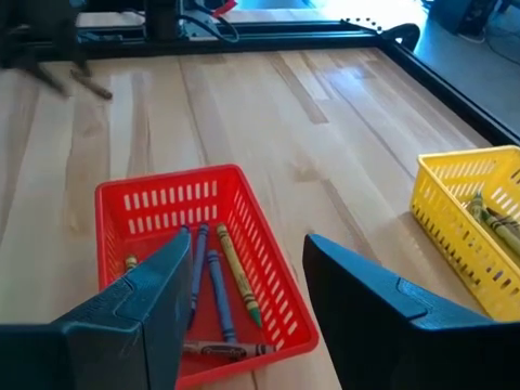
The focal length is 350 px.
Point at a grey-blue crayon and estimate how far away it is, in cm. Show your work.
Position in the image: (215, 264)
Opposite edges: (211, 250), (230, 341)
Size in the image = √((230 − 211)² + (341 − 250)²) = 93 px
Actual size ≈ 7.1 cm
Distance from the camera = focal length × actual size / size in the image = 350 × 7.1 / 93 = 26.7 cm
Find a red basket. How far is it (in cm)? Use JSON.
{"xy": [146, 205], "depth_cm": 28.1}
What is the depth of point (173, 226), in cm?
30.0
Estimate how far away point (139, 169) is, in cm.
35.9
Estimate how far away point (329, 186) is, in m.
0.355
